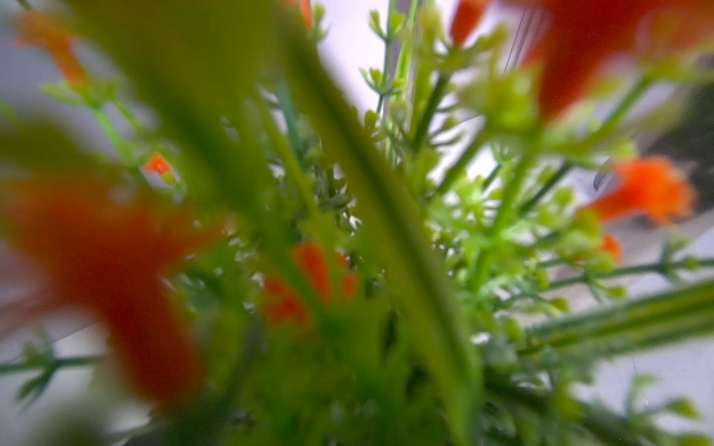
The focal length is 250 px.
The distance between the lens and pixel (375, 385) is 6.7 cm.
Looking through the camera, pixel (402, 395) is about 6.5 cm away.
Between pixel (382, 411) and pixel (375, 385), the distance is 0.5 cm.
